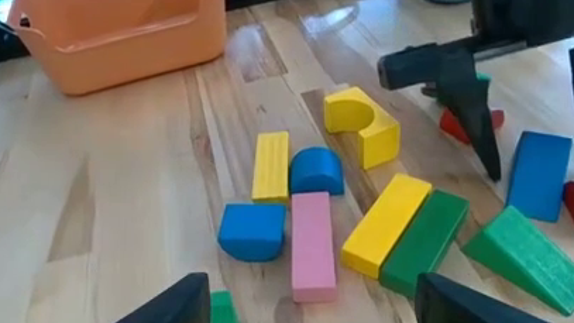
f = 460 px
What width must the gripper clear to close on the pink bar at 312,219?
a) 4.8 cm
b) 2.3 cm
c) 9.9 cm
b
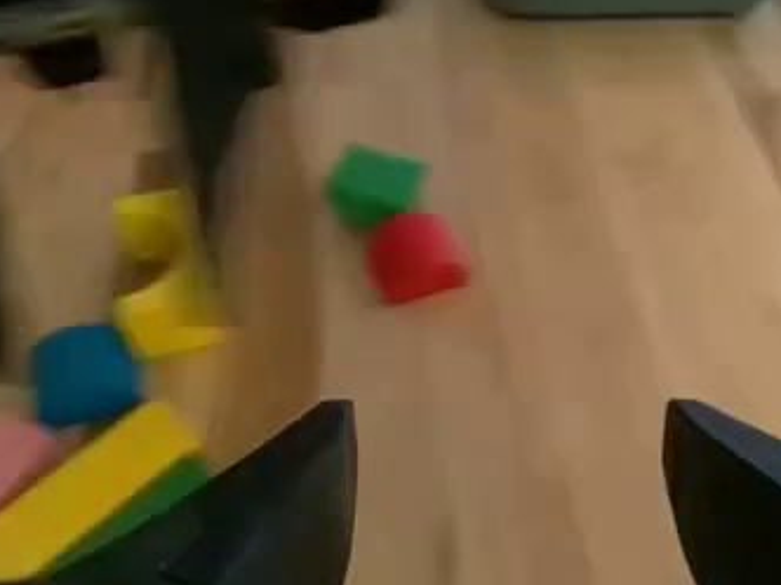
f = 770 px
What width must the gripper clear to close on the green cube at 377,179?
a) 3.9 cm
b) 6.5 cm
a
